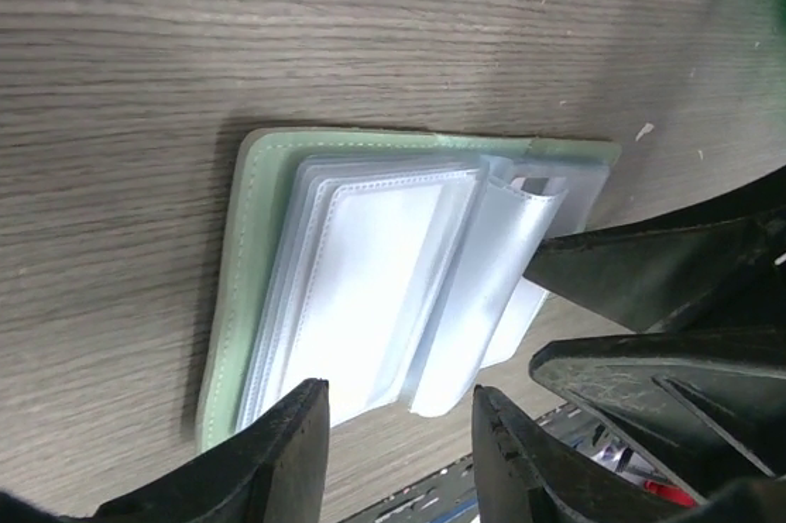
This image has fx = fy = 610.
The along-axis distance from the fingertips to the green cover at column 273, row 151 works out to 3.1 cm.
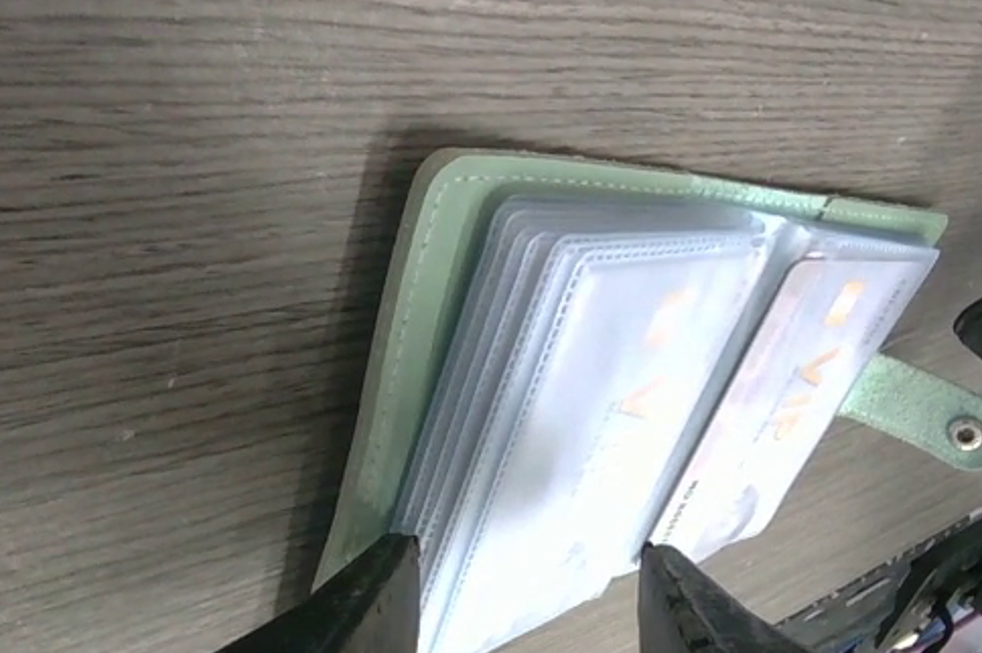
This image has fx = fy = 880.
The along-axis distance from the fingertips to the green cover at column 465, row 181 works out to 2.4 cm.
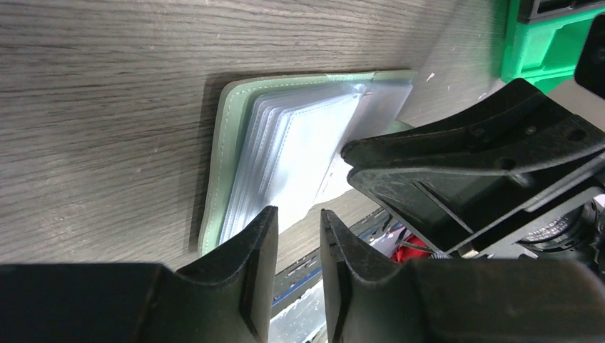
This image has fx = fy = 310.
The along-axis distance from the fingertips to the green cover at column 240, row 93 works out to 1.2 cm.
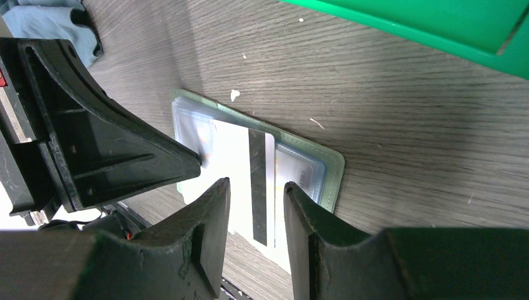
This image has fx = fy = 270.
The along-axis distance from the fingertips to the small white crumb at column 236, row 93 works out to 6.2 cm.
